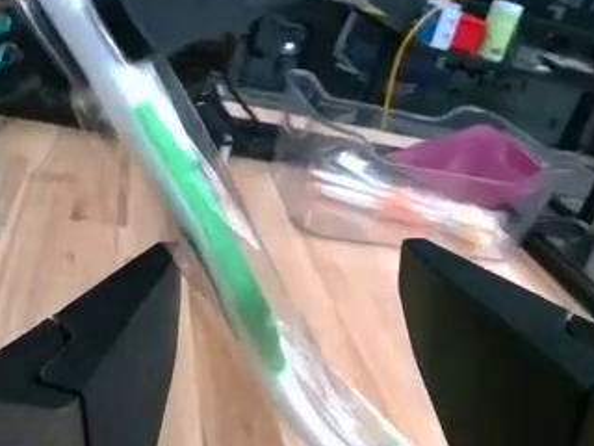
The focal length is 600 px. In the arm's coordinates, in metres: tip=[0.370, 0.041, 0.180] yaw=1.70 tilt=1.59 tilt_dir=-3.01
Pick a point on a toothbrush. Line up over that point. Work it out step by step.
Toothbrush: pixel (197, 222)
Going straight down, the gripper lands at: (284, 324)
Offset right in the image ≈ -0.020 m
Offset up in the image ≈ -0.009 m, after correcting for the viewing angle (in raw pixels, the point is above the landing spot)
Image right, in the arm's axes = (cos(yaw), sin(yaw)) = (cos(1.70), sin(1.70)) = (-0.129, 0.992)
Image up, in the arm's axes = (-sin(yaw), cos(yaw)) = (-0.992, -0.129)
Move = offset right × image right + offset up × image up = -0.020 × (-0.129, 0.992) + (-0.009) × (-0.992, -0.129) = (0.012, -0.019) m
New position = tip + move = (0.370, 0.041) + (0.012, -0.019) = (0.382, 0.022) m
Length of the move = √(0.012² + (-0.019)²) = 0.022 m
Already lined up (within 0.02 m)? 0.022 ≥ 0.02, so no
